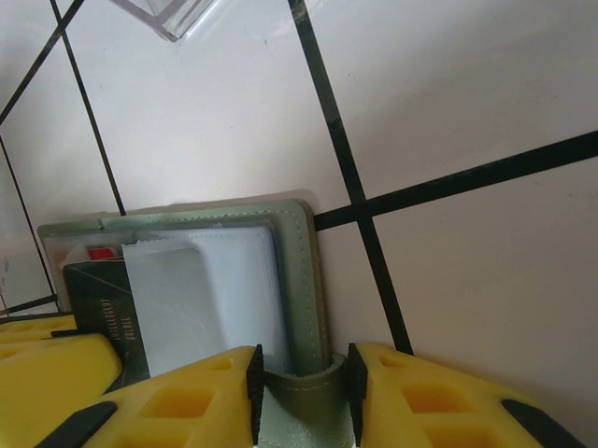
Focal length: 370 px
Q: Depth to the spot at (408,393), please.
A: 7.0cm
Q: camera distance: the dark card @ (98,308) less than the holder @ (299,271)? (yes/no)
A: no
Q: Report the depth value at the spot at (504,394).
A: 6.6cm
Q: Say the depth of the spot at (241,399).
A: 7.4cm
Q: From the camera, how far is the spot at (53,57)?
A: 14.9cm
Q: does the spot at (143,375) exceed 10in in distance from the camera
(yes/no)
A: no
